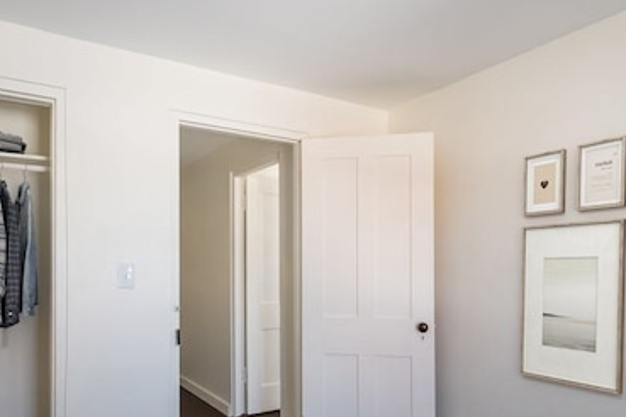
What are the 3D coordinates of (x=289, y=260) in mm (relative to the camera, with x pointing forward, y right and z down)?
(3346, -173, 374)

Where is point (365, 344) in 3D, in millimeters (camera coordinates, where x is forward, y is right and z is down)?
(2905, 319, 849)

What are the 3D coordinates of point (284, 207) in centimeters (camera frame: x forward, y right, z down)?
(343, -21, 1)

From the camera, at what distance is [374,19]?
2320 mm

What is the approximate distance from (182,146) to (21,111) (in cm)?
161

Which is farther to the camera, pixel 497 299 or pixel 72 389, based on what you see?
pixel 497 299

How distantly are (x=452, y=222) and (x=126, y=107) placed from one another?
200 cm

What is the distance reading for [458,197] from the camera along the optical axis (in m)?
3.00

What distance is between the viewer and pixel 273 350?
4142mm

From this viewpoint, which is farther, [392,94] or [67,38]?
[392,94]

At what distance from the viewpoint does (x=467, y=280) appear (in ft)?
9.45

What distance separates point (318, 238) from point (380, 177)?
0.54 m

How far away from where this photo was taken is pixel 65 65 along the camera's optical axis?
94.8 inches

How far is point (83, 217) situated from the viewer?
7.70 ft

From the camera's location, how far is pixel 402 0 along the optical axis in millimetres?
2170

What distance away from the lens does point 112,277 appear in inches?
94.2

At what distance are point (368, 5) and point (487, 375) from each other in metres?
2.02

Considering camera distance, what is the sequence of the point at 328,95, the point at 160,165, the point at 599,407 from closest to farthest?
the point at 599,407, the point at 160,165, the point at 328,95

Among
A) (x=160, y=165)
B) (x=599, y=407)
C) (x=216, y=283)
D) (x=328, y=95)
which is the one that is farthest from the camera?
(x=216, y=283)

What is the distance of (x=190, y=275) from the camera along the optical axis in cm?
487

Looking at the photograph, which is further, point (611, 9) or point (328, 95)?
point (328, 95)

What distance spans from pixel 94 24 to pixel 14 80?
1.51 feet

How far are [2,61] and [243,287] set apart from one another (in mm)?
2365
